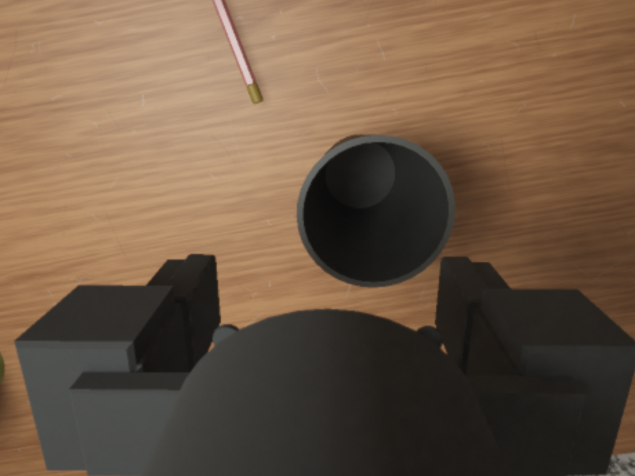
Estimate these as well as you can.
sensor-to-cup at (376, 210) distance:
30 cm
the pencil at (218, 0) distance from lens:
27 cm
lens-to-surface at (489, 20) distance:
27 cm
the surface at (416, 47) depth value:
28 cm
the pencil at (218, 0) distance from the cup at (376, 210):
16 cm
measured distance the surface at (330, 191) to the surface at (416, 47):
10 cm
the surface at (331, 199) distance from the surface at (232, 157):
7 cm
